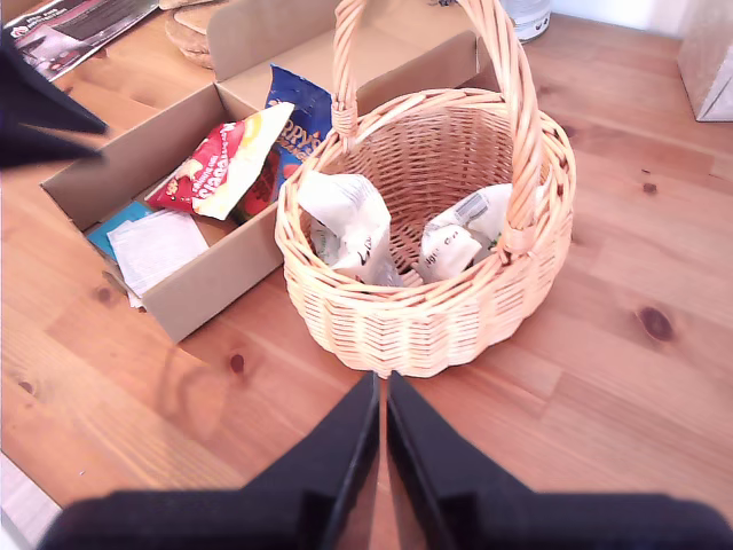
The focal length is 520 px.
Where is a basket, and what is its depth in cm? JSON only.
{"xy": [428, 148], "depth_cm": 43.0}
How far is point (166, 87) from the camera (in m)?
0.68
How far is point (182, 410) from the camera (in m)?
0.40
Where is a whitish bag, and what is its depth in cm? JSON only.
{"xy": [349, 226], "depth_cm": 36.7}
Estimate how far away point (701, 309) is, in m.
0.41
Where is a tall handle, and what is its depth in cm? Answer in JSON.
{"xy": [518, 85], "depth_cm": 24.5}
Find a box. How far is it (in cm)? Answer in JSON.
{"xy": [250, 34], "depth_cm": 56.2}
